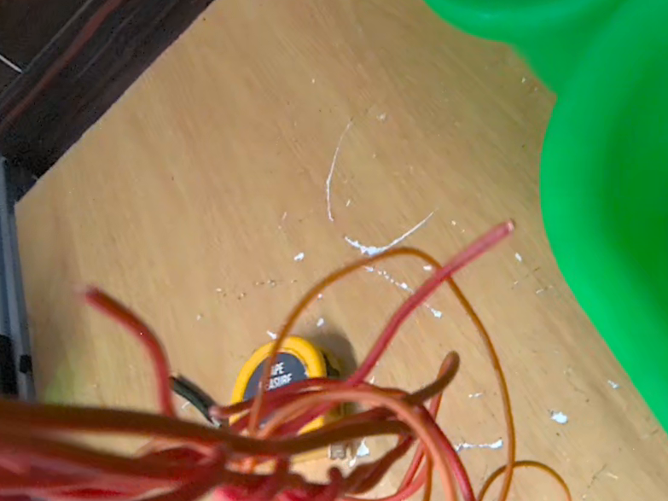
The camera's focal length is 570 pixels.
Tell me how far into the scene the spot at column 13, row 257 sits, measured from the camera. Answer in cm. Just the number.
54.5
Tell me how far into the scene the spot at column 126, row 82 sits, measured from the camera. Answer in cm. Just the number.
63.8
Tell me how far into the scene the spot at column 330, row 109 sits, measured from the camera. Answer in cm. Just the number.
38.7
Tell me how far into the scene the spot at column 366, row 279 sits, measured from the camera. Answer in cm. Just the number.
31.2
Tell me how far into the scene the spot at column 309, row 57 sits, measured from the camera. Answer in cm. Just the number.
42.4
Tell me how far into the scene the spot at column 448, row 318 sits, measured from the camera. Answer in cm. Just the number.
27.1
